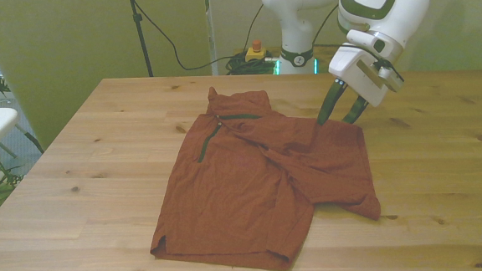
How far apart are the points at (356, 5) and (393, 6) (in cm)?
7.5
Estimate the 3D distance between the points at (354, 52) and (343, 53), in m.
0.022
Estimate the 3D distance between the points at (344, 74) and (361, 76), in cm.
6.1
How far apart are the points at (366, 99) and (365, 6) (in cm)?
20.7
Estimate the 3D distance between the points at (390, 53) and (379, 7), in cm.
9.7
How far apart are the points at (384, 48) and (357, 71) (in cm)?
6.8
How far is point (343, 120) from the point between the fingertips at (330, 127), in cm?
5.0
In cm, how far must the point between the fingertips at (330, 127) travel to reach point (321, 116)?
5.0
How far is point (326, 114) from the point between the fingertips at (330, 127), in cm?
5.5
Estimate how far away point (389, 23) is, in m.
0.661
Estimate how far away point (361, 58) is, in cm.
64.8
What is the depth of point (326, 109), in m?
0.673
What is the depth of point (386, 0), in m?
0.651
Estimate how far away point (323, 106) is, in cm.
68.0
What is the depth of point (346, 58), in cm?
62.9
